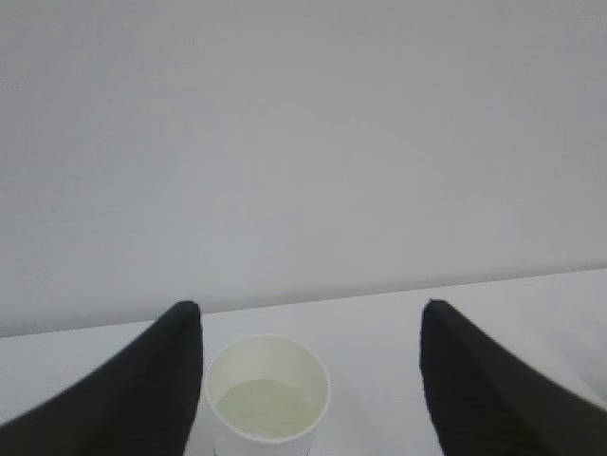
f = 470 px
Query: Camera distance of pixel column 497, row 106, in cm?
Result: 53.8 cm
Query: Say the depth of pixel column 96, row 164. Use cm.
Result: 44.0 cm
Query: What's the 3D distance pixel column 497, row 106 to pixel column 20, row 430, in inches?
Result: 22.1 in
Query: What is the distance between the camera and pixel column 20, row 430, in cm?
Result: 6.7 cm
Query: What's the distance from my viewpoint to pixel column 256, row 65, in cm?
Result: 43.7 cm
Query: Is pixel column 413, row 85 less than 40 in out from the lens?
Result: yes
